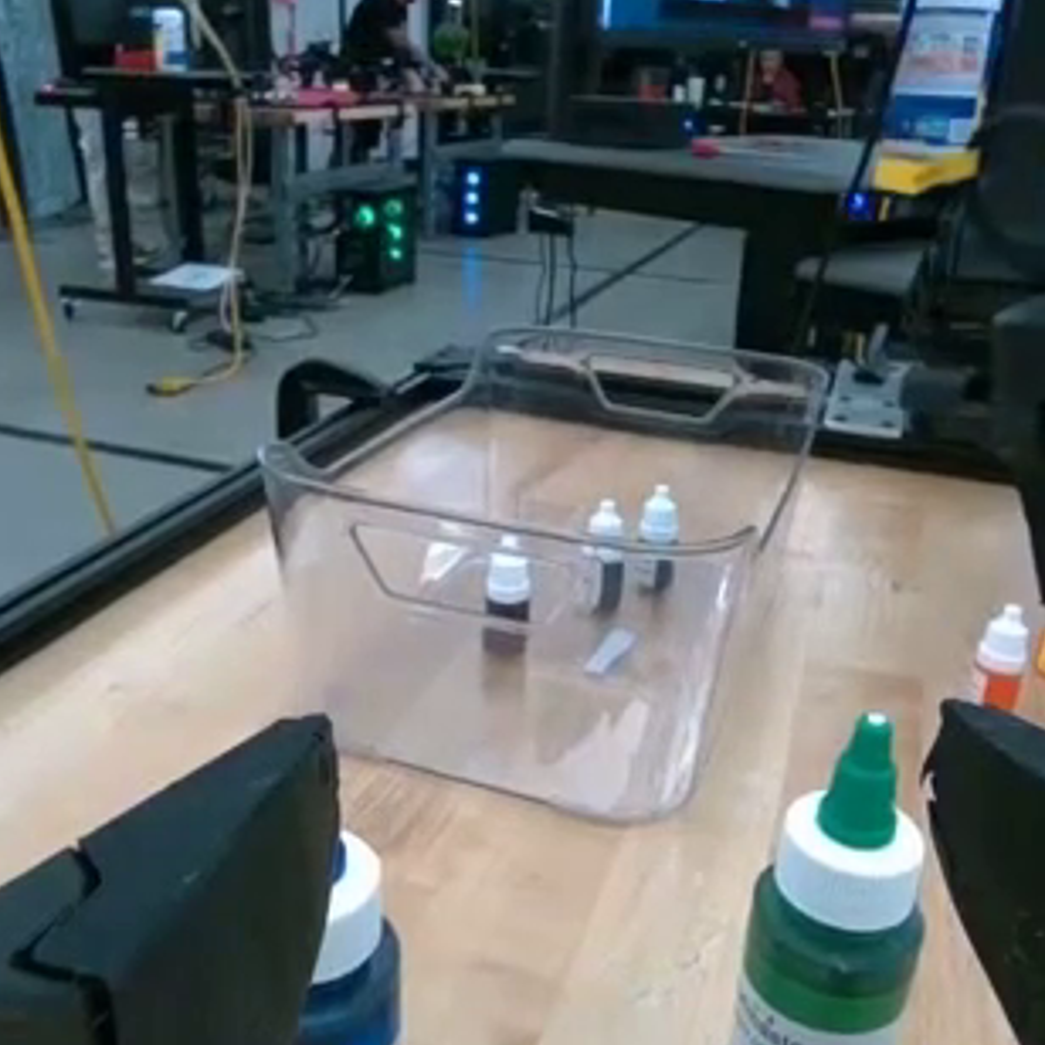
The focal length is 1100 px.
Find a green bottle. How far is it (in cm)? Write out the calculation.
Pixel: (836, 921)
Edges: (752, 920), (916, 949)
Size in pixels = √((916 − 752)² + (949 − 920)²) = 167 px
Physical size ≈ 3.2 cm
Distance from the camera = focal length × physical size ÷ size in pixels = 1100 × 3.2 ÷ 167 = 21.1 cm
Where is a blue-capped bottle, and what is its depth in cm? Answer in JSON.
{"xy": [337, 1026], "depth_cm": 20.4}
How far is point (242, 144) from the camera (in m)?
3.40
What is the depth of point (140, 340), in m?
3.58
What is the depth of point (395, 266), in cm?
393.6
